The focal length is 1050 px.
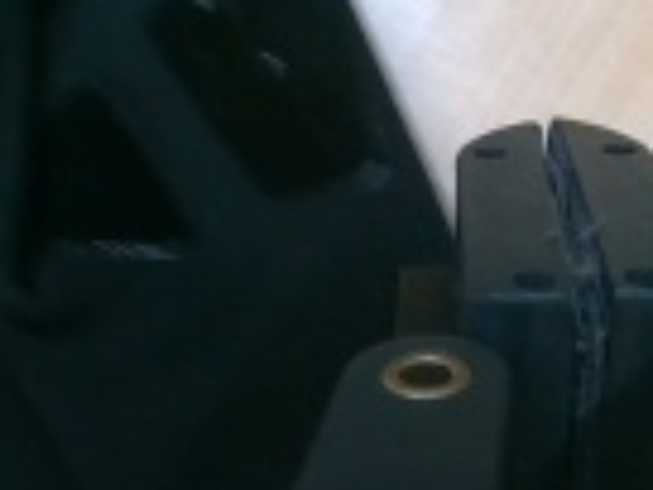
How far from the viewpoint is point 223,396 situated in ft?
0.462

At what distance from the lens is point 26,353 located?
0.476 ft

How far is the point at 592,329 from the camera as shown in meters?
0.084

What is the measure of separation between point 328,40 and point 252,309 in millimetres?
45

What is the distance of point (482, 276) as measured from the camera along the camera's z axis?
0.086 m

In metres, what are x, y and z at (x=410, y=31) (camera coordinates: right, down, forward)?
(0.014, -0.034, 0.163)

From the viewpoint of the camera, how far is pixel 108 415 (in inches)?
5.55

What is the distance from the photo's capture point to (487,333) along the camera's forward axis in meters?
0.084

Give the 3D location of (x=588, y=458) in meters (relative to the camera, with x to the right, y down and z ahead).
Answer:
(0.022, 0.018, 0.085)

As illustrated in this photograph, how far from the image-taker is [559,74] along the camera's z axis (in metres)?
0.159

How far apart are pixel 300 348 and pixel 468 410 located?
7.2 cm

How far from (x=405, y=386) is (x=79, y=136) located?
9.5 cm

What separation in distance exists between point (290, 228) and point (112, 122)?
0.105 feet

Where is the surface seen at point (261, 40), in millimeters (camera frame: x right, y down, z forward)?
(-9, -31, 162)

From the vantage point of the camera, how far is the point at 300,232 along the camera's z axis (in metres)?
0.149

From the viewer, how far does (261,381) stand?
141 mm
